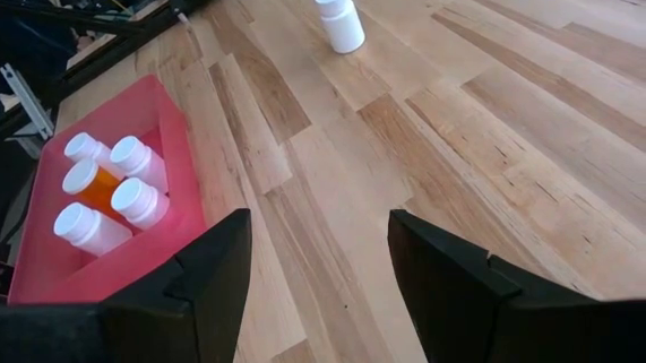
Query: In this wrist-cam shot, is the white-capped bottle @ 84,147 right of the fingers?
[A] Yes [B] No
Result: B
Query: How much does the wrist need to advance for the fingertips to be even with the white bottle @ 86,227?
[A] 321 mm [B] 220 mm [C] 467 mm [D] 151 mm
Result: B
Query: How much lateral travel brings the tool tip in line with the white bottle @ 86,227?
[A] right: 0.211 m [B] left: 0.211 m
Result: B
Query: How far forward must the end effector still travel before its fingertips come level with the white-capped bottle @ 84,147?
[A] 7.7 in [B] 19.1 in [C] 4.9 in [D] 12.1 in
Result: D
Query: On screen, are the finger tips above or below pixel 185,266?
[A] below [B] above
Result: B
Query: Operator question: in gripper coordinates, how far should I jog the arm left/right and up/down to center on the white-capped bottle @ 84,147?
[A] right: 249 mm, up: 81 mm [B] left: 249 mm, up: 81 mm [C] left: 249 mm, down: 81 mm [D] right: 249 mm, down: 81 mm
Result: C
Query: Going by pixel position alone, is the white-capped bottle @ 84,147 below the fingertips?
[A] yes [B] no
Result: B
